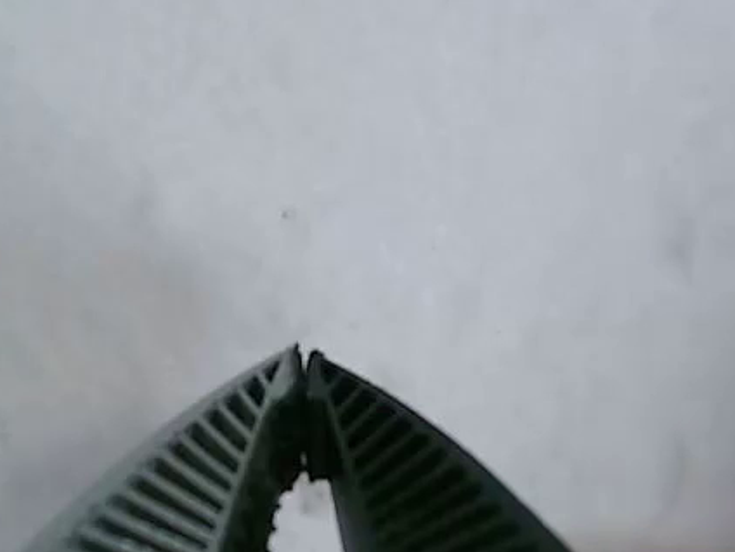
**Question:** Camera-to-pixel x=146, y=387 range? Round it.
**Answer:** Roughly 5 inches

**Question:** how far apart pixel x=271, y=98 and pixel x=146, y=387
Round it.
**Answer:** Roughly 2 inches

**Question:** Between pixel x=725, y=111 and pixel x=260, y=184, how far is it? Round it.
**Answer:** Roughly 4 inches

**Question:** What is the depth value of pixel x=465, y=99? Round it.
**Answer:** Roughly 6 inches

